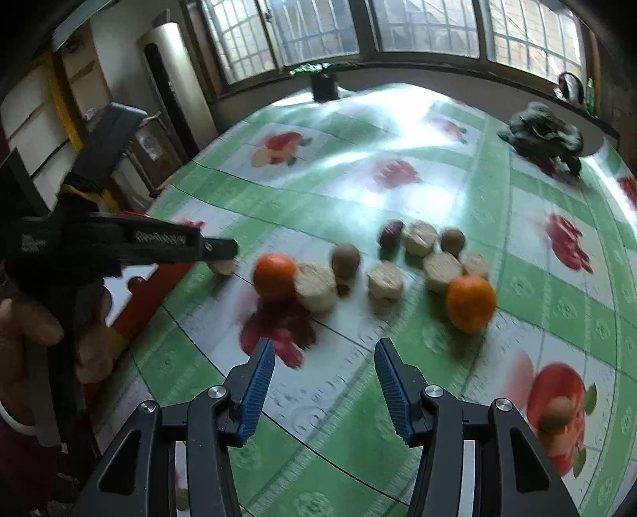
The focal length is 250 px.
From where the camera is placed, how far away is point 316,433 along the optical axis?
11.8 centimetres

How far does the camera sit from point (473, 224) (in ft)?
0.622

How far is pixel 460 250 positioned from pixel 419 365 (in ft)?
0.301

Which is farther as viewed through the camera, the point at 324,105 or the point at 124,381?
the point at 324,105

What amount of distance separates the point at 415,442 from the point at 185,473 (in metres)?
0.148

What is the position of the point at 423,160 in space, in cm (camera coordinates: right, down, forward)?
(13.7, -16.2, 27.6)

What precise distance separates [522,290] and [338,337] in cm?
14.6

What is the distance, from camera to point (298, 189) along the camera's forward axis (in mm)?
280

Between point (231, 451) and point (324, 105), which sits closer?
point (231, 451)

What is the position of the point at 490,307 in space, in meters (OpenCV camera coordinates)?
(0.099, 0.014, 0.118)

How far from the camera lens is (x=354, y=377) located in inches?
5.33

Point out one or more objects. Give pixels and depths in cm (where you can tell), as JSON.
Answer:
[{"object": "dark pot", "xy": [323, 85], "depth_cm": 38.4}, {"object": "lone brown fruit", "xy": [557, 414]}]

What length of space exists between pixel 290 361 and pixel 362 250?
104 mm

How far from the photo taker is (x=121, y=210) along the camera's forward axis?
1430 mm

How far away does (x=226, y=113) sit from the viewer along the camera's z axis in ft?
4.980

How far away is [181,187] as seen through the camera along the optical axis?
0.348 meters

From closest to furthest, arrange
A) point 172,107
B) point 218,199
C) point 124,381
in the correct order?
1. point 124,381
2. point 218,199
3. point 172,107

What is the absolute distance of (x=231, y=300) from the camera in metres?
0.191
